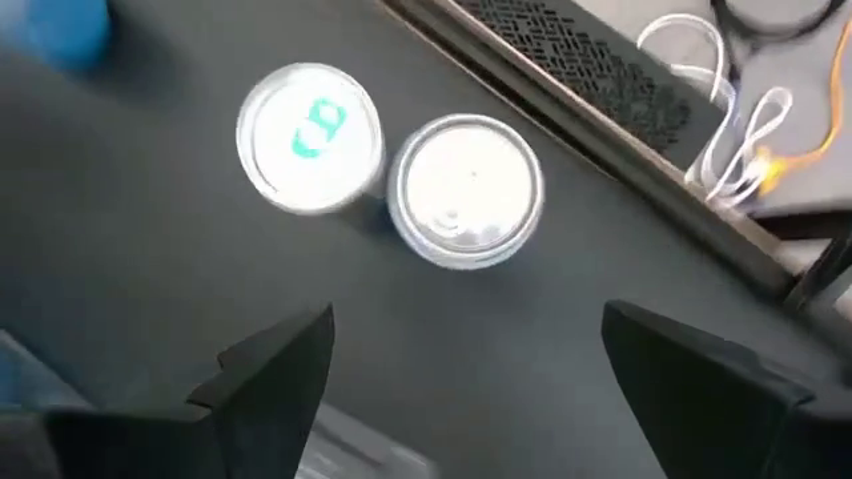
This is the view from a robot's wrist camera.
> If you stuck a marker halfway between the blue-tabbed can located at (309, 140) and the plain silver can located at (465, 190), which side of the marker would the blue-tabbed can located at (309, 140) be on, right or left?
left
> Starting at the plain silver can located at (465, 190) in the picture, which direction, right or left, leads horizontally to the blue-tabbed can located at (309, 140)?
left
